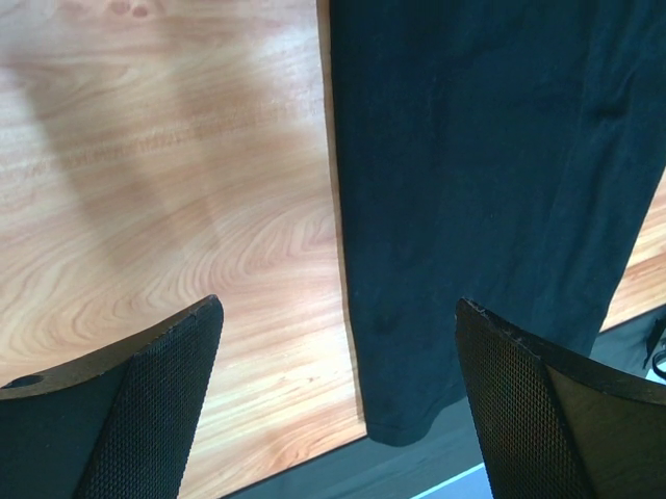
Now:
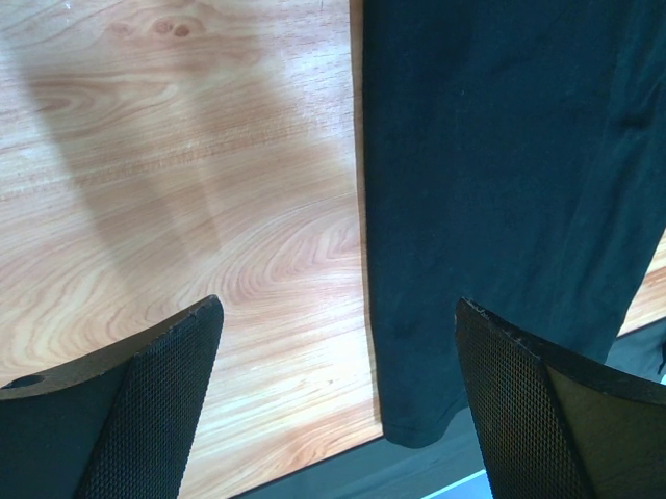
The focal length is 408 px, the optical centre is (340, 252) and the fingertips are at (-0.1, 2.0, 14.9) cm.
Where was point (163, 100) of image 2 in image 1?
[125, 84]
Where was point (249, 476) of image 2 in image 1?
[230, 479]
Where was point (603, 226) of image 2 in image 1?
[582, 217]
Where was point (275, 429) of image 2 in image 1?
[254, 430]
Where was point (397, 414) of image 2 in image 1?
[380, 412]
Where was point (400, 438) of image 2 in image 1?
[384, 436]
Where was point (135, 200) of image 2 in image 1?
[98, 189]
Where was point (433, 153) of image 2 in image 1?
[407, 141]
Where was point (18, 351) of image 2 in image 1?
out of view
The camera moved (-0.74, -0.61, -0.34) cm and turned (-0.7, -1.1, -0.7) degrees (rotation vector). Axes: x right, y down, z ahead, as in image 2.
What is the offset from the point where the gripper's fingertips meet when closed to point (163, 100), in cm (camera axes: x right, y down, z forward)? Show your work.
In image 1: (125, 84)
Lens distortion: small
Without the rotation = (125, 84) rotated by (0.7, 1.1, 0.7) degrees = (136, 77)
Disparity in x = 136 - 163 = -27 px
Pixels from centre = 136 - 340 = -204 px
Depth = (focal length · move right - pixels from centre · move ahead) / disparity = (408 · (-0.74) - (-204) · (-0.34)) / (-27) = (-301.92 - 69.36) / (-27) = -371.28 / (-27) = 13.8 cm
Right of the camera = (x - centre x) · depth / focal length = (163 - 340) · 13.8 / 408 = -6.0 cm
Down from the camera = (y - centre y) · depth / focal length = (100 - 252) · 13.8 / 408 = -5.1 cm
From the fingertips = (right, down, depth) - fingertips = (-6.0, -5.1, 13.8) - (-0.1, 2.0, 14.9) = (-5.9, -7.1, -1.1) cm
Is that point where the fingertips would close? no
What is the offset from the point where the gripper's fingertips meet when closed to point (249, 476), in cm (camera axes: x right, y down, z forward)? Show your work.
In image 1: (230, 479)
Lens distortion: small
Without the rotation = (230, 479) rotated by (0.7, 1.1, 0.7) degrees = (236, 470)
Disparity in x = 236 - 249 = -13 px
Pixels from centre = 236 - 340 = -104 px
Depth = (focal length · move right - pixels from centre · move ahead) / disparity = (408 · (-0.74) - (-104) · (-0.34)) / (-13) = (-301.92 - 35.36) / (-13) = -337.28 / (-13) = 25.9 cm
Right of the camera ≈ -5.8 cm
Down from the camera ≈ 14.4 cm
From the fingertips = (right, down, depth) - fingertips = (-5.8, 14.4, 25.9) - (-0.1, 2.0, 14.9) = (-5.7, 12.4, 11.0) cm
Is that point where the fingertips would close? no
